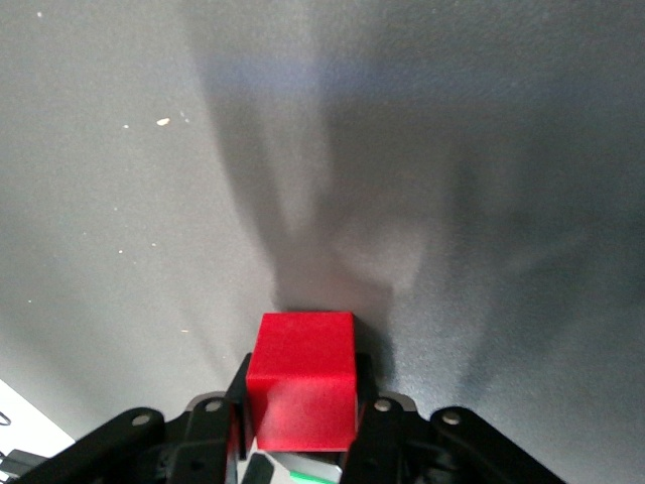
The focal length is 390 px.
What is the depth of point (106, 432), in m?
0.106
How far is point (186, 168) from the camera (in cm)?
13.1
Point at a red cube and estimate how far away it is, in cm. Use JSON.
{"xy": [300, 377], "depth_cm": 12.6}
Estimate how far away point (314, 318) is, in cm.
15.1
